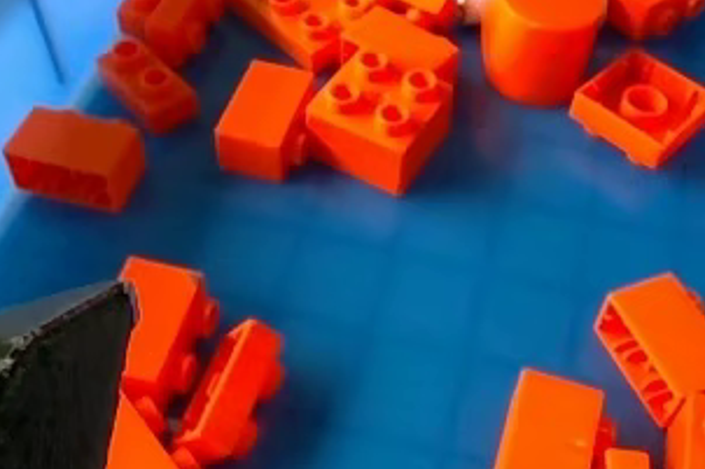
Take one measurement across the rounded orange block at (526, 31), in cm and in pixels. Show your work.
Real size: about 3.3 cm
Edges: (482, 31), (596, 31)
Apparent size = 596 - 482 = 114 px
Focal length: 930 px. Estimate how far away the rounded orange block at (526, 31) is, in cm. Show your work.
Depth = focal length * real size / apparent size = 930 * 3.3 / 114 = 26.9 cm
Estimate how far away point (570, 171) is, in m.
0.257
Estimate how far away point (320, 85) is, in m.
0.271
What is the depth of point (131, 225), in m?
0.239
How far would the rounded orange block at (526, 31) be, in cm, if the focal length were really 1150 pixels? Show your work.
Depth = focal length * real size / apparent size = 1150 * 3.3 / 114 = 33.3 cm
